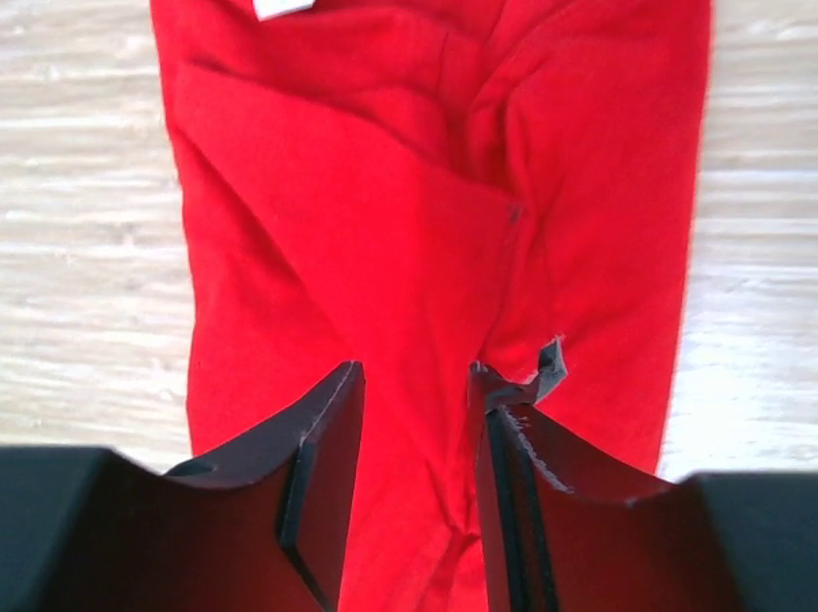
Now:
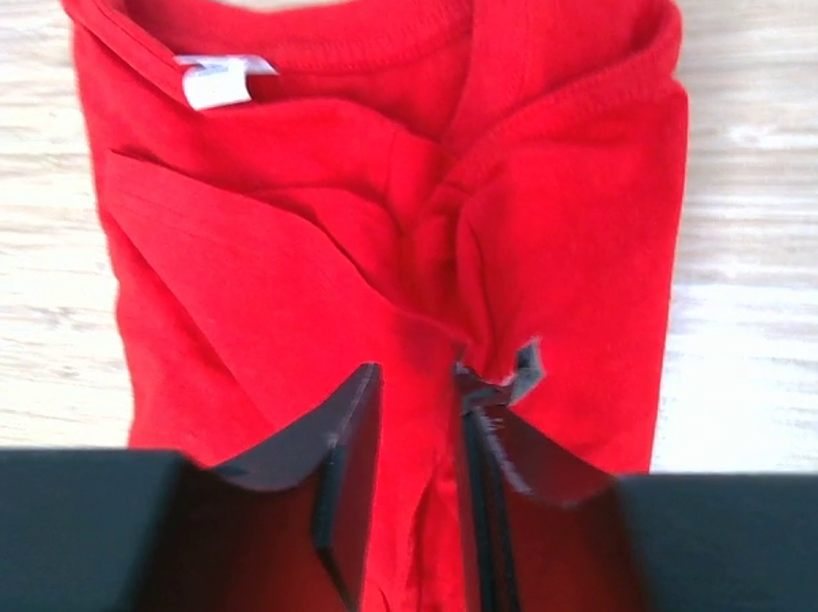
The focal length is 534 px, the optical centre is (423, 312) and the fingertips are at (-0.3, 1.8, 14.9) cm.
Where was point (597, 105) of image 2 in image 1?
[630, 0]
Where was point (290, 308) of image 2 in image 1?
[348, 204]
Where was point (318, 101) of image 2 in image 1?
[376, 8]
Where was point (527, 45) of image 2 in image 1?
out of view
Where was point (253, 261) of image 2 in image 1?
[314, 161]
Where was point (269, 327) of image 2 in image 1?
[328, 220]
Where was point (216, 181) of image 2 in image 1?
[281, 87]
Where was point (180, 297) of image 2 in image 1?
[244, 197]
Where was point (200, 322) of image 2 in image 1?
[263, 219]
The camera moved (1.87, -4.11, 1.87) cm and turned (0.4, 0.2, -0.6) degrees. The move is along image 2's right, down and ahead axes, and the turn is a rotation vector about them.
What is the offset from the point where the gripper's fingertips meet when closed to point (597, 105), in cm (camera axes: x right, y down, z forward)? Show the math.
Match in image 1: (630, 0)
Lens distortion: small
Corrected for the turn = (630, 0) rotated by (-0.4, -0.2, 0.6) degrees = (630, 8)
Shift in y = 8 - 105 = -97 px
Pixels from centre = 8 - 312 = -304 px
Depth = (focal length * move down - pixels from centre * move ahead) / shift = (534 * (-4.11) - (-304) * 1.87) / (-97) = (-2194.74 - (-568.48)) / (-97) = -1626.26 / (-97) = 16.8 cm
Right of the camera = (x - centre x) * depth / focal length = (597 - 423) * 16.8 / 534 = 5.5 cm
Down from the camera = (y - centre y) * depth / focal length = (105 - 312) * 16.8 / 534 = -6.5 cm
Offset = (right, down, depth) - fingertips = (5.5, -6.5, 16.8) - (-0.3, 1.8, 14.9) = (5.8, -8.3, 1.9) cm
Would closing now pinch that exact spot? no
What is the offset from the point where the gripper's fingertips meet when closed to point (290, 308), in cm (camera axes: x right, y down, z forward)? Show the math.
Match in image 1: (348, 204)
Lens distortion: small
Corrected for the turn = (348, 204) rotated by (-0.4, -0.2, 0.6) degrees = (347, 207)
Shift in y = 207 - 308 = -101 px
Pixels from centre = 207 - 312 = -105 px
Depth = (focal length * move down - pixels from centre * move ahead) / shift = (534 * (-4.11) - (-105) * 1.87) / (-101) = (-2194.74 - (-196.35)) / (-101) = -1998.39 / (-101) = 19.8 cm
Right of the camera = (x - centre x) * depth / focal length = (290 - 423) * 19.8 / 534 = -4.9 cm
Down from the camera = (y - centre y) * depth / focal length = (308 - 312) * 19.8 / 534 = -0.1 cm
Offset = (right, down, depth) - fingertips = (-4.9, -0.1, 19.8) - (-0.3, 1.8, 14.9) = (-4.6, -1.9, 4.9) cm
Would closing now pinch that exact spot? no
